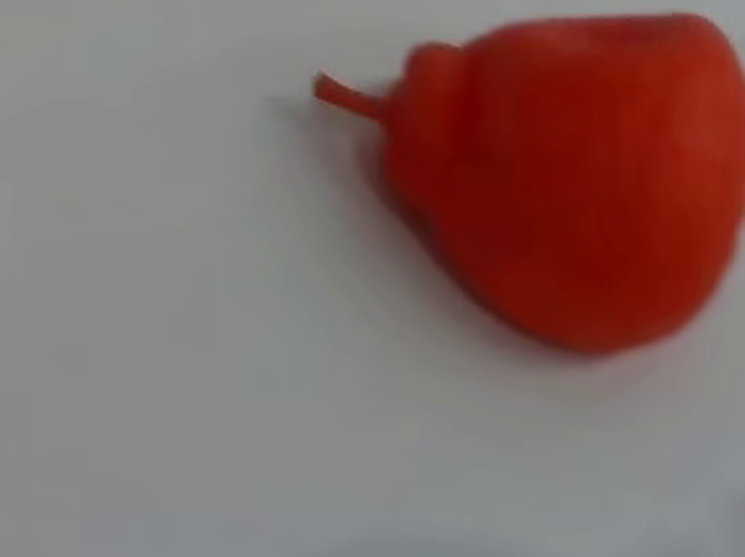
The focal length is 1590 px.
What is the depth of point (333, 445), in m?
0.338
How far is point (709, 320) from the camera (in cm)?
39.8
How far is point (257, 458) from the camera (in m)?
0.330
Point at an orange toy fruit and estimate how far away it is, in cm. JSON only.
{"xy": [571, 155], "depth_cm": 34.1}
